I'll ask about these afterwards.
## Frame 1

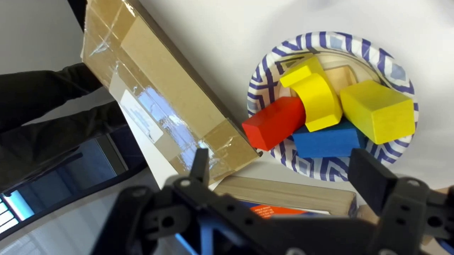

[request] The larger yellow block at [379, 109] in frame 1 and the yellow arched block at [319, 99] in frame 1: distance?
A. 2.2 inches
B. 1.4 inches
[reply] A
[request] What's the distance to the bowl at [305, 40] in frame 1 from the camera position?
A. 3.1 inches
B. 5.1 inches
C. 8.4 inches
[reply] C
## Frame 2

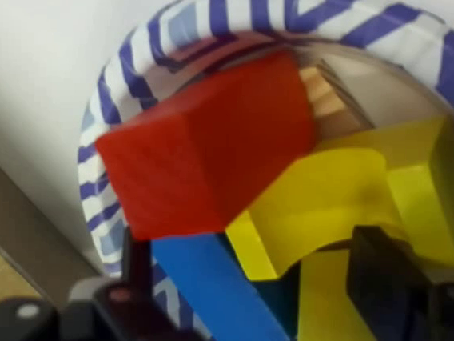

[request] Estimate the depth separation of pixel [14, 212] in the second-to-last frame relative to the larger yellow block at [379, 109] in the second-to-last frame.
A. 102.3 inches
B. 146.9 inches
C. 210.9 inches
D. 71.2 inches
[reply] A
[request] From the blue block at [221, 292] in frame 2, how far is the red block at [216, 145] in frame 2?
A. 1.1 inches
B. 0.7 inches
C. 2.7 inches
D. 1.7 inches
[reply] C
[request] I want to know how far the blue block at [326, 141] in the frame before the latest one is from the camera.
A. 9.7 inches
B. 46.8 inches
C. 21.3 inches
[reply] A
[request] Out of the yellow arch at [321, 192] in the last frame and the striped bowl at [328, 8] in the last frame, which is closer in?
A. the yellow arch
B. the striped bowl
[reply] B
